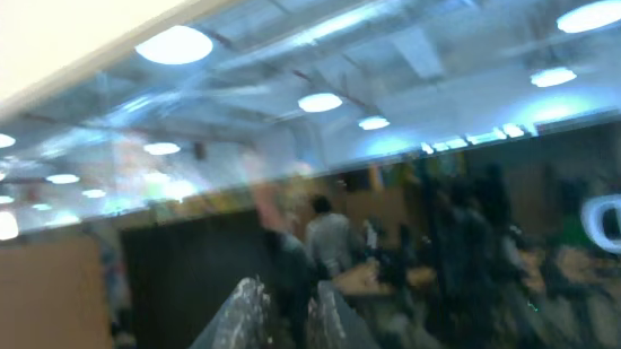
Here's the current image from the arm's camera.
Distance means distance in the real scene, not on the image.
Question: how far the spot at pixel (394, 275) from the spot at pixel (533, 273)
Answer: approx. 24.7cm

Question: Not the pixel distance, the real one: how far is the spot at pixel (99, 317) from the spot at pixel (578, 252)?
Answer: approx. 118.1cm

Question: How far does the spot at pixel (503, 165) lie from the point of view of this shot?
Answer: approx. 69.6cm

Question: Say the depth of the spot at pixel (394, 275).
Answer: approx. 78.4cm

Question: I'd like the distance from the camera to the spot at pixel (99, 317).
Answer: approx. 104.9cm

